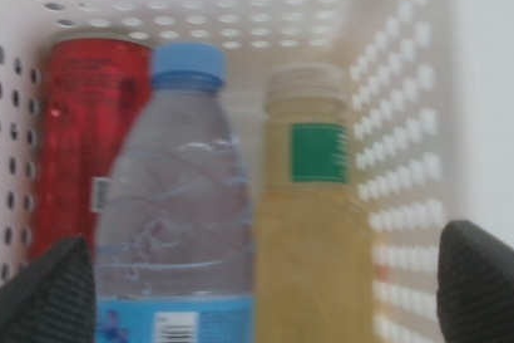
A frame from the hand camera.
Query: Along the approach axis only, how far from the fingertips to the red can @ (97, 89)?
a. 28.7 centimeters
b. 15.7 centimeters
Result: b
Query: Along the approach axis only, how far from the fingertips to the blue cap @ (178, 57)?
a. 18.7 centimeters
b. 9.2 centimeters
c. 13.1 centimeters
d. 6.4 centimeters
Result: c
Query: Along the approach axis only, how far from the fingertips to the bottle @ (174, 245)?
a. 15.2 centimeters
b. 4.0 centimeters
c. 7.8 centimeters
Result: c
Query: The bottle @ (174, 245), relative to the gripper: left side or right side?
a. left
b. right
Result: a
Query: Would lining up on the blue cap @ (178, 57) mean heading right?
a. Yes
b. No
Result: b
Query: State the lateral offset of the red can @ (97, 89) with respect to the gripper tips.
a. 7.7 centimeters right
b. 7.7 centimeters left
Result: b
